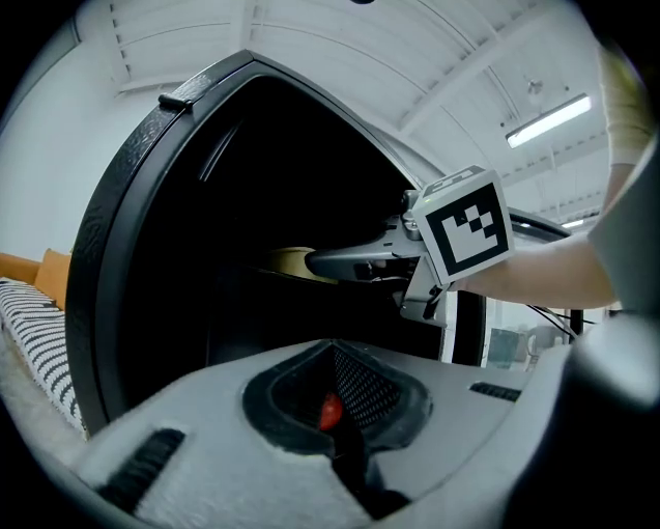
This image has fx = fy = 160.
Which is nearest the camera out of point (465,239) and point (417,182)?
point (465,239)
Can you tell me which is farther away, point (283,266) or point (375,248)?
point (283,266)
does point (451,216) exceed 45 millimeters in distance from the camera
Yes.
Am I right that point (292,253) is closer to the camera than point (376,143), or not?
No.
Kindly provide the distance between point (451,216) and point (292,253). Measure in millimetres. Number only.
182
